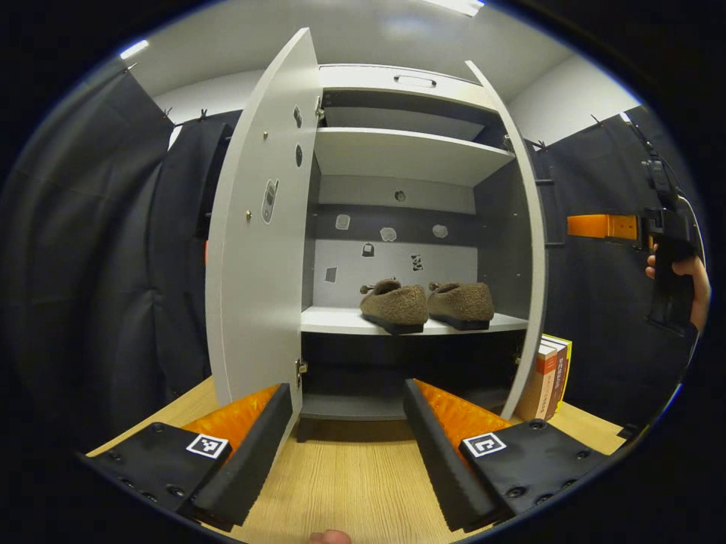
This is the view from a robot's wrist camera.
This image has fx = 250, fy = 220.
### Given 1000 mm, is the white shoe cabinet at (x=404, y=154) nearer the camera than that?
yes

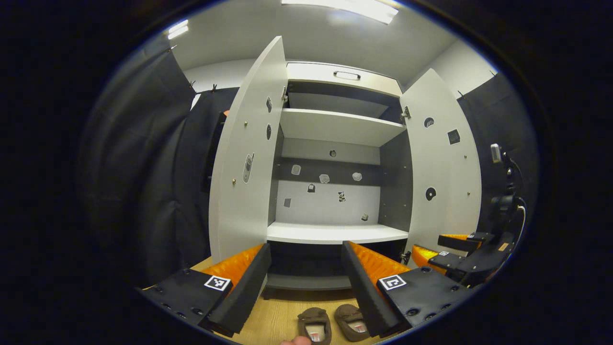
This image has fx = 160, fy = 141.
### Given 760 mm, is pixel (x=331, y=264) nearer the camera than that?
yes

